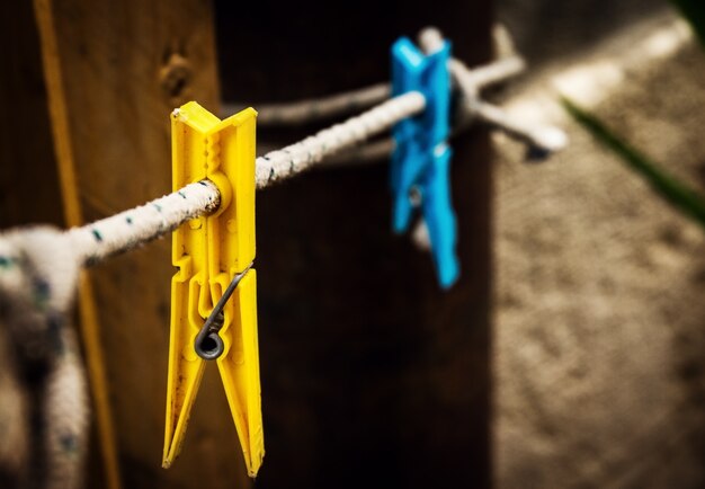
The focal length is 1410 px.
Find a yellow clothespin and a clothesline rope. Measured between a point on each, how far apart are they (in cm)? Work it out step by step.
Yellow clothespin: at (216, 277), depth ≈ 29.5 cm
Clothesline rope: at (306, 154), depth ≈ 32.6 cm
Gap in the image plane ≈ 3.3 cm
Depth gap = 32.6 - 29.5 = 3.1 cm
Total distance = √(gap in the image plane² + depth gap²) = √(3.3² + 3.1²) = 4.5 cm
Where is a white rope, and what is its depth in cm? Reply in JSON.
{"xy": [337, 139], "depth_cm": 34.0}
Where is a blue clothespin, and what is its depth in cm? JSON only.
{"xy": [426, 152], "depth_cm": 39.8}
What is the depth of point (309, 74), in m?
0.417
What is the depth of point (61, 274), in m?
0.235
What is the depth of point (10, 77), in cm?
42.2
